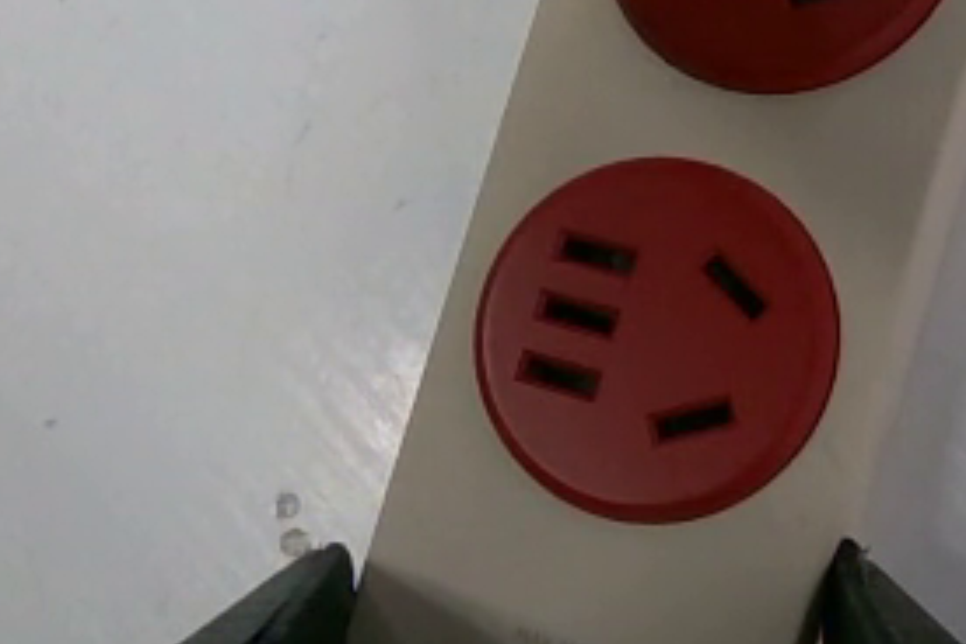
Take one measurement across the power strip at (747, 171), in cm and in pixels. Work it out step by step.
Actual size ≈ 4.7 cm
Endpoints: (512, 99), (947, 233)
Size in the image = √((947 − 512)² + (233 − 99)²) = 455 px
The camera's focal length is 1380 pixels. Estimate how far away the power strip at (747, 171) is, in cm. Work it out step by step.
Depth = focal length × actual size / size in the image = 1380 × 4.7 / 455 = 14.3 cm
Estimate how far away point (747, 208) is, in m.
0.134
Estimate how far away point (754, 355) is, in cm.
13.2
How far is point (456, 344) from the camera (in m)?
0.143
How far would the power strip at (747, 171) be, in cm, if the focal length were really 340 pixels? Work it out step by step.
Depth = focal length × actual size / size in the image = 340 × 4.7 / 455 = 3.5 cm
